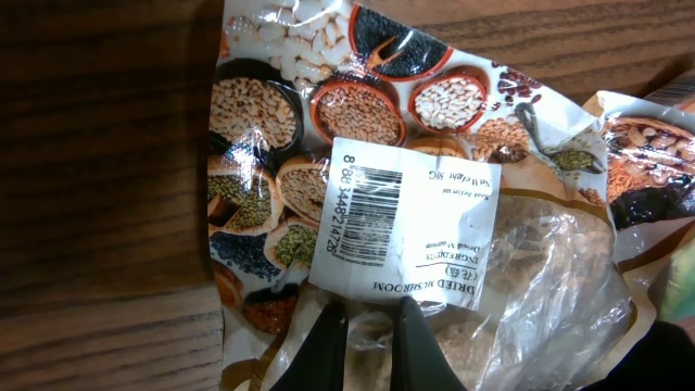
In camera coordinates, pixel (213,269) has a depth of 3.4 in.
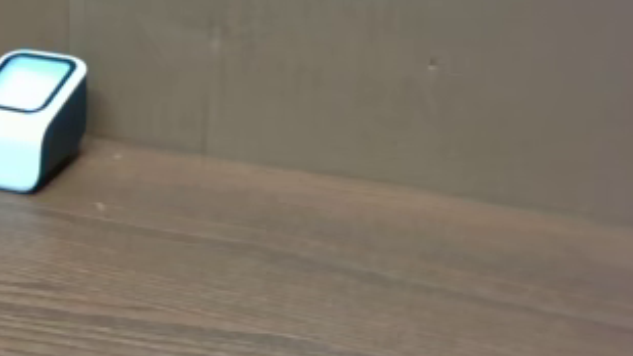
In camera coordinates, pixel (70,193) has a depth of 21.0 in.
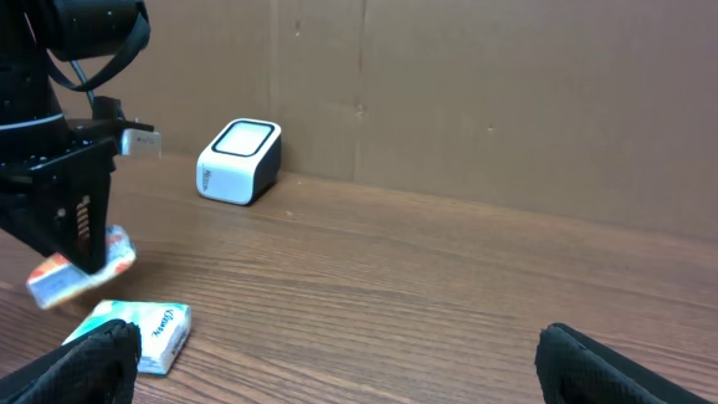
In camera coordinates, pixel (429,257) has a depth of 18.5 in.
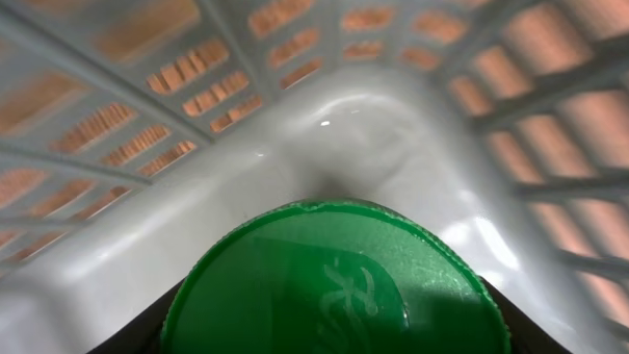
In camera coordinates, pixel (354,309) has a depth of 2.5 in.
